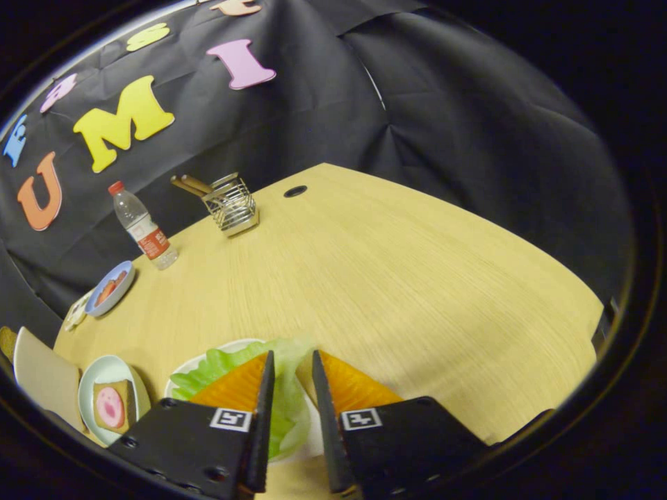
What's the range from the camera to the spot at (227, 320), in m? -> 0.221m.
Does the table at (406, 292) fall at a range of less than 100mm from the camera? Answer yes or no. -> No.
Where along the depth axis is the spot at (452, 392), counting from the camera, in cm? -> 10.8cm.
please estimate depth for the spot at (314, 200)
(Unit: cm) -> 42.7cm.
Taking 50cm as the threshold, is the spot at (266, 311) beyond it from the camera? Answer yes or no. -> No.
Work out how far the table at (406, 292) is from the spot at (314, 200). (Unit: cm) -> 29.5cm.
